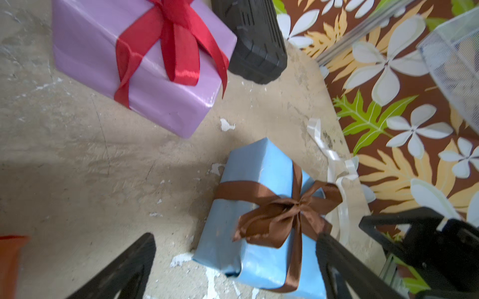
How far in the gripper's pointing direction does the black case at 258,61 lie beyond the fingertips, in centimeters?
about 27.0 cm
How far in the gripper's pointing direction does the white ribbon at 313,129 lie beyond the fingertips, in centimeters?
about 35.2 cm
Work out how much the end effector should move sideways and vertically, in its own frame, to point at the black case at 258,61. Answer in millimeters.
36 mm to the right, 82 mm up
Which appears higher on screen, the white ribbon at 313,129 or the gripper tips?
the white ribbon at 313,129
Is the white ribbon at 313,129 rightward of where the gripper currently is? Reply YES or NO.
YES
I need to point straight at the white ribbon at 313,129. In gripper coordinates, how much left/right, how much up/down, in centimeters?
19.7 cm to the right, 7.0 cm down
